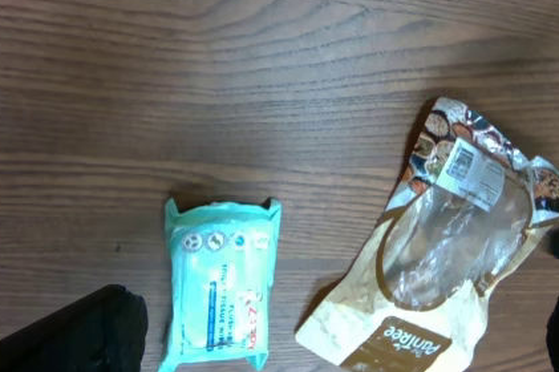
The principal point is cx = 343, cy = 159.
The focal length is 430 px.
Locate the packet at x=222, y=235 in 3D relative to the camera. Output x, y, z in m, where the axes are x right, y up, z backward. (-0.082, -0.052, -0.291)
